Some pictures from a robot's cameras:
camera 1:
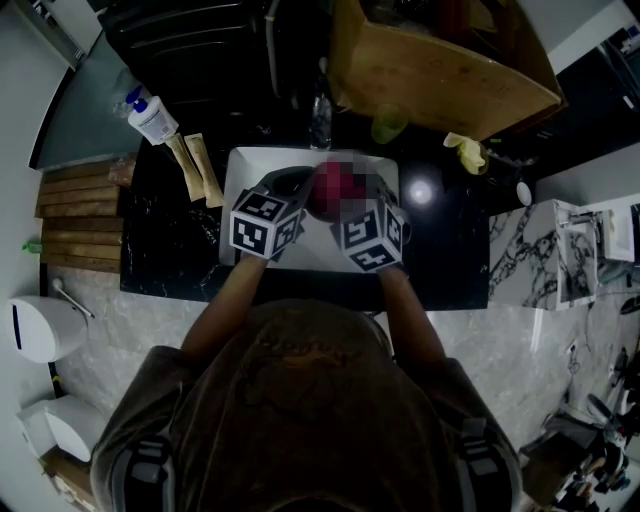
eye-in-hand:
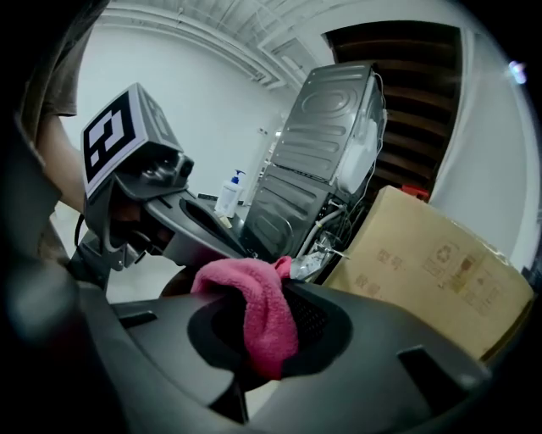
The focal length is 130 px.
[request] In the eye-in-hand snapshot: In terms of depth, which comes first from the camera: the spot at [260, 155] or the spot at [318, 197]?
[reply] the spot at [318, 197]
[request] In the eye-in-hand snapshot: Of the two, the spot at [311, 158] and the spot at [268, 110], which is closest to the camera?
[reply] the spot at [311, 158]
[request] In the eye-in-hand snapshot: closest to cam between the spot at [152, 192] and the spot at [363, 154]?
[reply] the spot at [152, 192]
